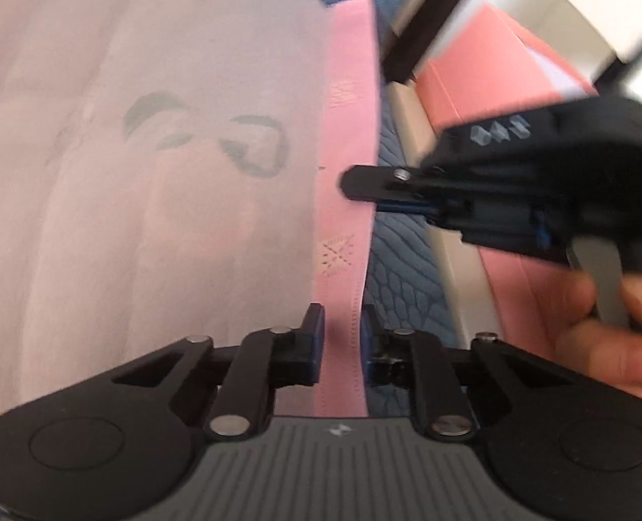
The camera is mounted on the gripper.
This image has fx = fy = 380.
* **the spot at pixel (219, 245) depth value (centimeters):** 18.5
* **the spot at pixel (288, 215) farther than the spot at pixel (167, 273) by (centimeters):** 3.9
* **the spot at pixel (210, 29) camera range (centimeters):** 21.8
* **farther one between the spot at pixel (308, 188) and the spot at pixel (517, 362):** spot at pixel (308, 188)
